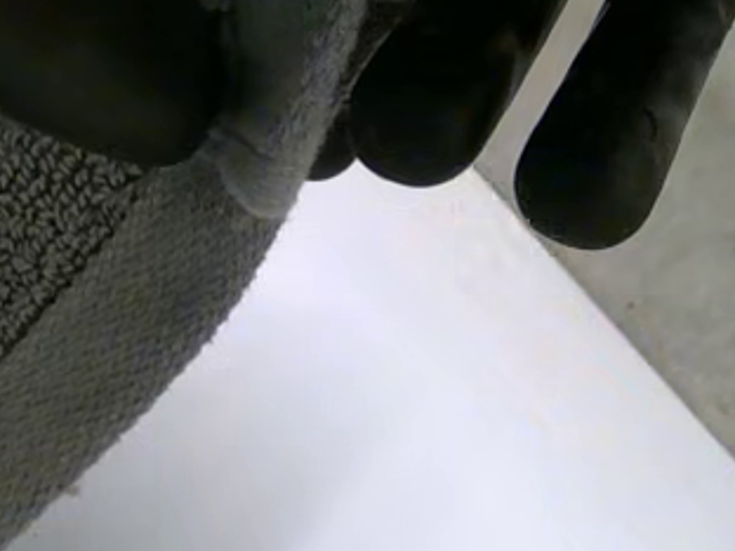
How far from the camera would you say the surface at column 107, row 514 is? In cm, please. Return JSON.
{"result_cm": 34.1}
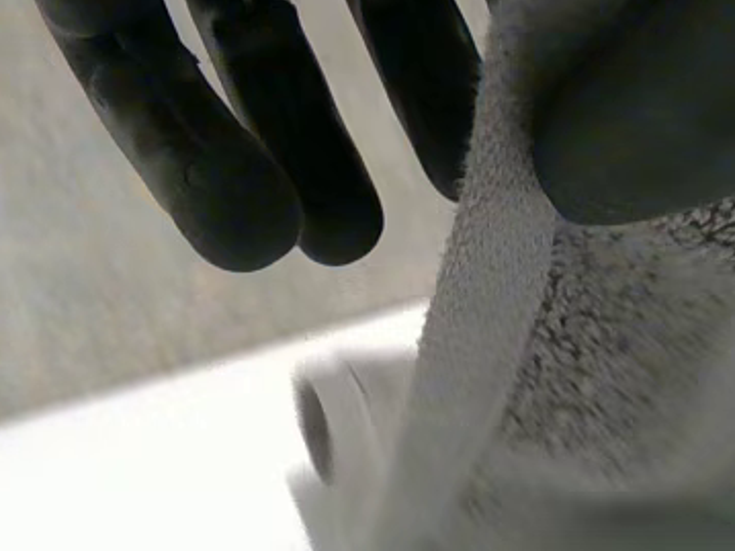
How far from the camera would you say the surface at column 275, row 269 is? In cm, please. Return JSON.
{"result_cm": 66.5}
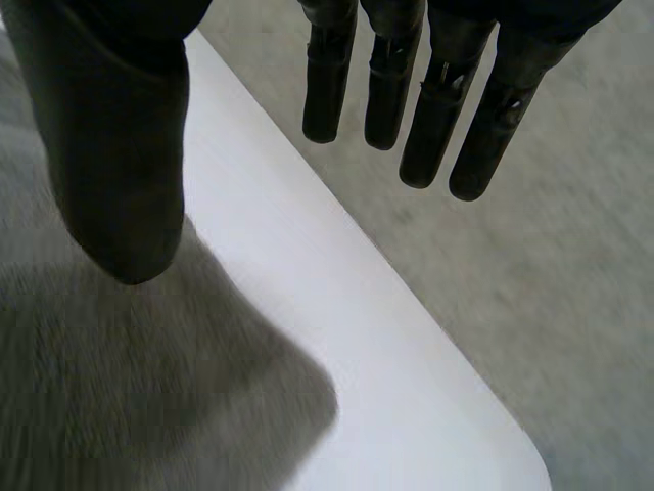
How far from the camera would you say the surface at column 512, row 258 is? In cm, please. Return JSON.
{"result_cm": 62.6}
